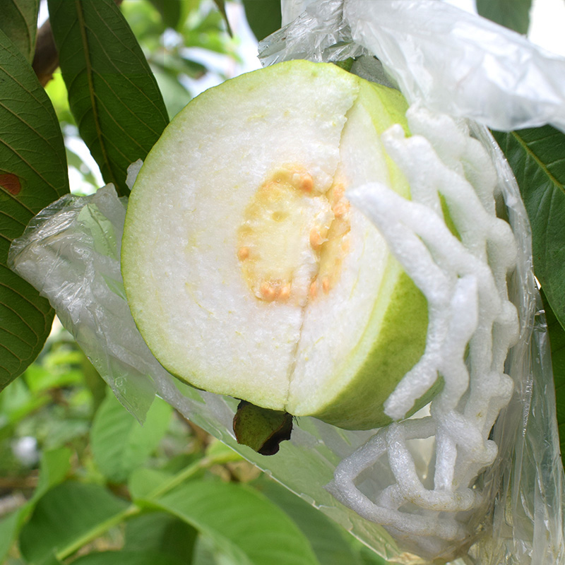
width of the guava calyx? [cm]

1.5 centimeters.

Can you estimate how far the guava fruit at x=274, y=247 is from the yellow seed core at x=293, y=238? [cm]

0.6 centimeters.

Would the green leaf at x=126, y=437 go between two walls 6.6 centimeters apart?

Yes.

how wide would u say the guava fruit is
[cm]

8.5 centimeters.

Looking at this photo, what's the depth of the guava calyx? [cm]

20.8 centimeters.

